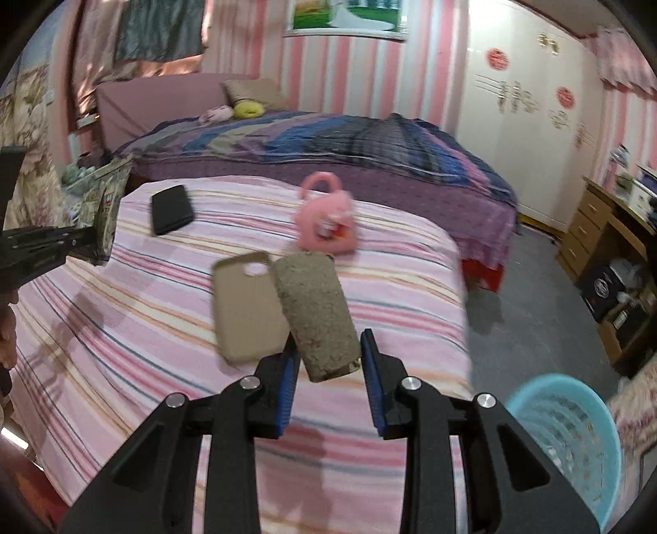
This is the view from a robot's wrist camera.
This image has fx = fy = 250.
What's the depth of the spot at pixel (170, 353) in this frame (inches)?
7.6
how far is the spot at pixel (430, 145) from the spot at pixel (523, 360) in real life
[inches]
41.7
What is the true 3D distance from the spot at pixel (142, 166) to the spot at pixel (170, 353) (inches)?
52.9
